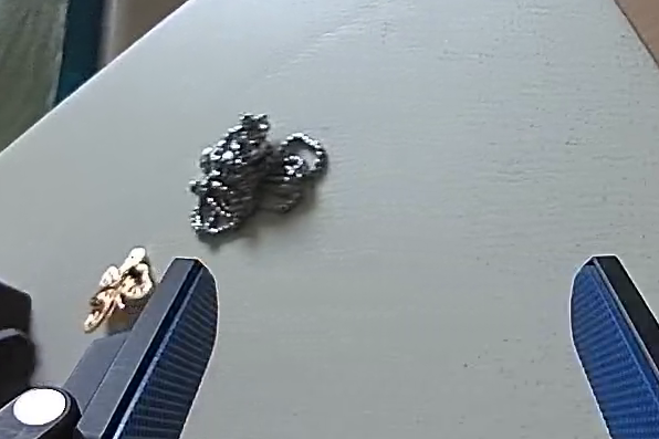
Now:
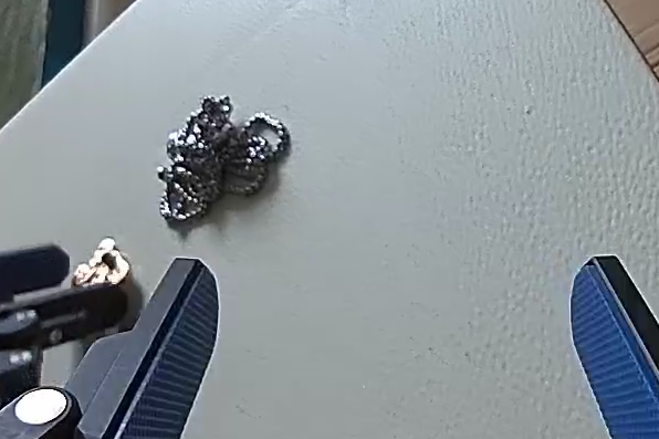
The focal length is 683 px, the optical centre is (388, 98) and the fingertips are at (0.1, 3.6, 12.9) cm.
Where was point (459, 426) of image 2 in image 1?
[486, 438]
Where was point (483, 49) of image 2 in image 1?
[525, 78]
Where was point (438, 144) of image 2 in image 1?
[478, 168]
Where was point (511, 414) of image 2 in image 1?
[539, 427]
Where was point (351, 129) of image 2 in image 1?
[390, 151]
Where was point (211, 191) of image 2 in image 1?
[245, 206]
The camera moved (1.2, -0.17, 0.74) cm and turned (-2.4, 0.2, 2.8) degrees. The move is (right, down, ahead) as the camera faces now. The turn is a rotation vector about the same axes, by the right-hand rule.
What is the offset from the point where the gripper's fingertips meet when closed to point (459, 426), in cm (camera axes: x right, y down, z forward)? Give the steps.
Match in image 1: (486, 438)
Lens distortion: too large to triangulate
Depth ~ 14.7 cm
Right of the camera ~ 1.7 cm
Down from the camera ~ 7.7 cm
Offset = (right, down, depth) - fingertips = (1.7, 7.7, 14.7) - (0.1, 3.6, 12.9) = (1.6, 4.1, 1.8) cm
Between the fingers? no
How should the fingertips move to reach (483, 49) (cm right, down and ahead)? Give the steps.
Match in image 1: (525, 78)
Lens distortion: small
Without the rotation = (525, 78) rotated by (2.4, -0.2, -2.8) degrees = (521, 43)
Disparity in x = 521 - 483 = 38 px
Pixels from centre = 521 - 388 = 133 px
Depth = (focal length * move right - pixels from centre * move ahead) / disparity = (683 * 1.2 - 133 * 0.74) / 38 = (819.6 - 98.42) / 38 = 721.18 / 38 = 19.0 cm
Right of the camera = (x - centre x) * depth / focal length = (483 - 388) * 19.0 / 683 = 2.6 cm
Down from the camera = (y - centre y) * depth / focal length = (49 - 98) * 19.0 / 683 = -1.4 cm
Offset = (right, down, depth) - fingertips = (2.6, -1.4, 19.0) - (0.1, 3.6, 12.9) = (2.5, -5.0, 6.1) cm
Between the fingers? no
